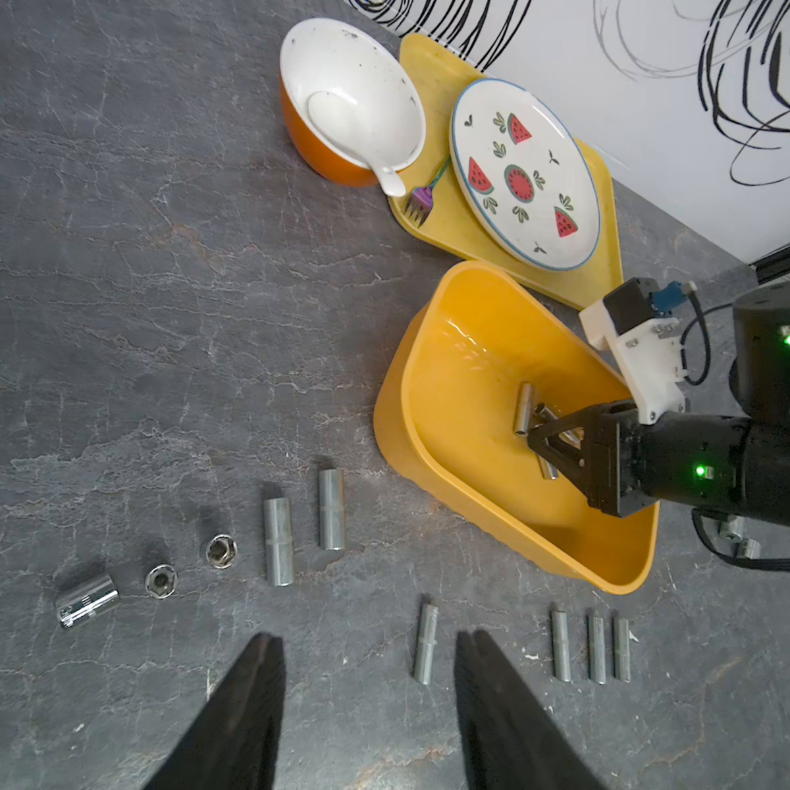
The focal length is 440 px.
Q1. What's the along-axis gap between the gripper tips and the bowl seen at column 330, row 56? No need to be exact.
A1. Approximately 35 cm.

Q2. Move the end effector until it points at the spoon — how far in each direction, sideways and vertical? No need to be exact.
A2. Left 3 cm, then up 12 cm.

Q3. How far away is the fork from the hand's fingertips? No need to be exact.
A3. Approximately 37 cm.

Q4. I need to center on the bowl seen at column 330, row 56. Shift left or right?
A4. Left.

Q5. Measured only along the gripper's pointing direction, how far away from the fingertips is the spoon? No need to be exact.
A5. Approximately 36 cm.

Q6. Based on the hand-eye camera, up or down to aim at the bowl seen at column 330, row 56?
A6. Up.

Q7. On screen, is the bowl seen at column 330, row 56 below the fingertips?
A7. No.

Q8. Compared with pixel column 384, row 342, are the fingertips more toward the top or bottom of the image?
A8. Bottom.

